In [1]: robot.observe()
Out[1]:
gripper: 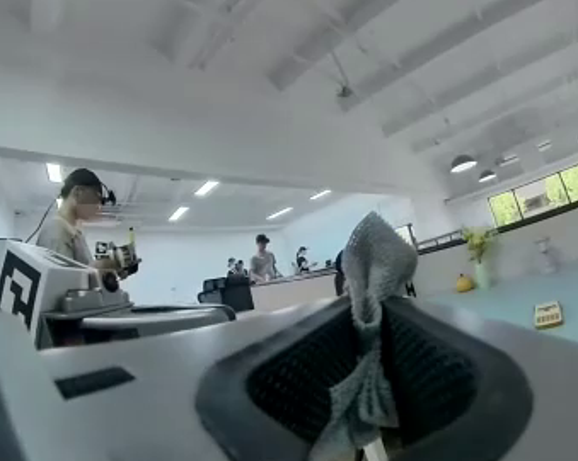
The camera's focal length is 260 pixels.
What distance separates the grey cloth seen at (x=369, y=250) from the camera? ~0.10 m
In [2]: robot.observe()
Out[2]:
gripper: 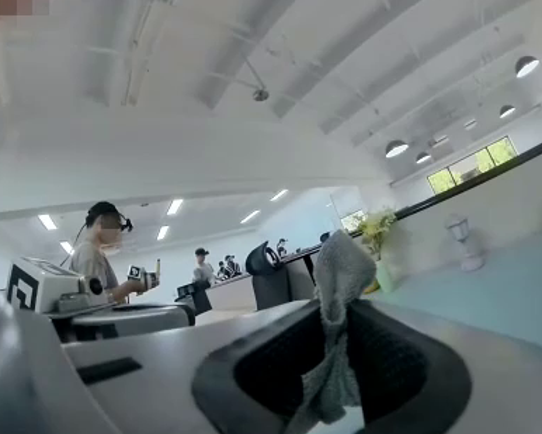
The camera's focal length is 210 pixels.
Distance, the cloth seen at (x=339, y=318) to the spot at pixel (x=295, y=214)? ~5.76 m
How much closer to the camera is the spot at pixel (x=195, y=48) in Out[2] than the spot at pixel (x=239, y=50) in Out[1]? 0.44 m
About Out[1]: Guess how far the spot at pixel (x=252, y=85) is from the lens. ~3.07 m
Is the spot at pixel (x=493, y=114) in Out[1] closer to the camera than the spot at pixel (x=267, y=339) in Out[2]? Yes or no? No
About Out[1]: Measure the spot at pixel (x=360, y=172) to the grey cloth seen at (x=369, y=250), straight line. ~4.29 m
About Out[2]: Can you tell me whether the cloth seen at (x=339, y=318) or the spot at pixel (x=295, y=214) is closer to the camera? The cloth seen at (x=339, y=318)
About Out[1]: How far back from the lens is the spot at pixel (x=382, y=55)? ~2.94 m
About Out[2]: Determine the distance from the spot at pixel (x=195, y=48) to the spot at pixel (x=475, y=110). ~6.09 m
